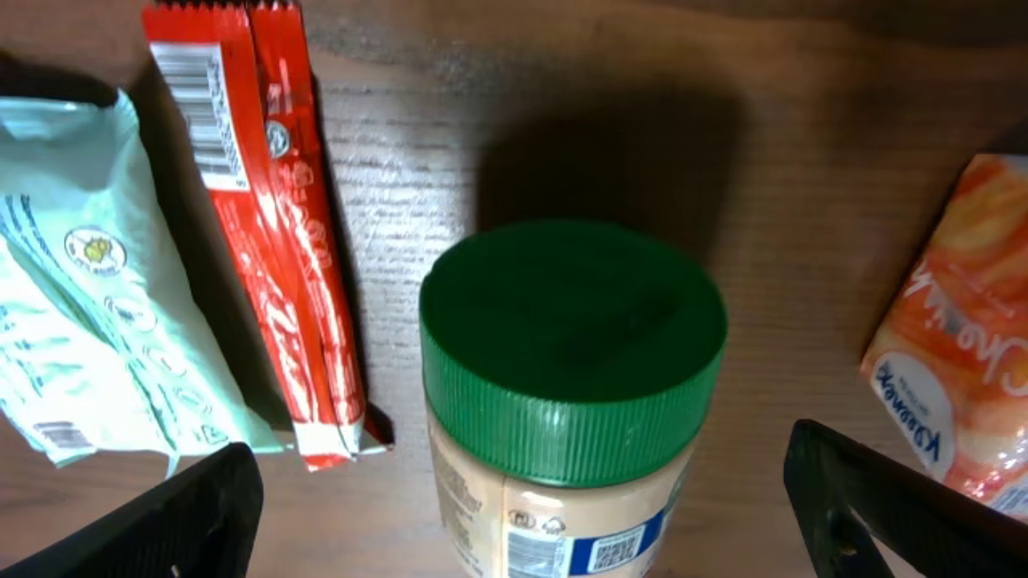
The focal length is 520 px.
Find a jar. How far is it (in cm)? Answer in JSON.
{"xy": [575, 323], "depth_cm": 10.5}
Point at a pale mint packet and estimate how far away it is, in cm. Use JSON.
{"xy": [116, 378], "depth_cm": 15.4}
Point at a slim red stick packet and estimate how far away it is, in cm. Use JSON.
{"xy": [230, 48], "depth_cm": 11.2}
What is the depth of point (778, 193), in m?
0.14
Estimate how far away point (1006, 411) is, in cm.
11.2
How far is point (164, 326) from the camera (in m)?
0.14
